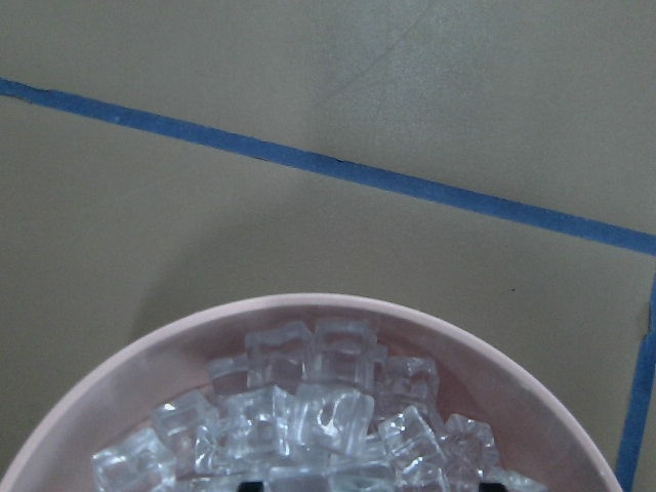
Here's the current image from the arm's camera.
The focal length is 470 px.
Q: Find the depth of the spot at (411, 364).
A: The spot at (411, 364) sits about 7.4 in away.
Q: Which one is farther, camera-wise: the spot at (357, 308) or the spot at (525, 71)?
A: The spot at (525, 71) sits farther back.
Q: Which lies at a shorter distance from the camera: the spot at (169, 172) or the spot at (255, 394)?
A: Going with the spot at (255, 394).
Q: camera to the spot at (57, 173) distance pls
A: Its depth is about 9.7 in.
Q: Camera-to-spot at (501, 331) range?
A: Looks like 9.3 in.
